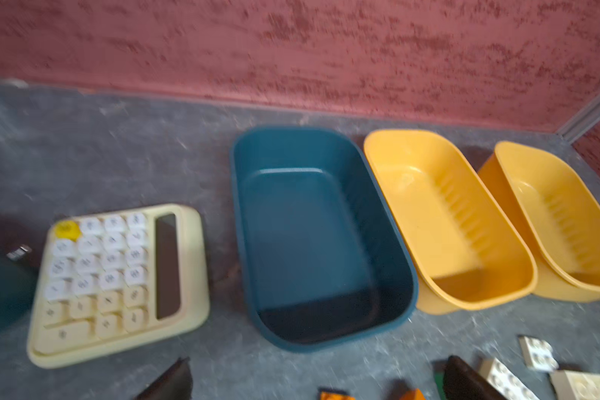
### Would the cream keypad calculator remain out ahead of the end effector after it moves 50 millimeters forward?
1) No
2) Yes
2

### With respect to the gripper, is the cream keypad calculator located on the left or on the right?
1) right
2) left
2

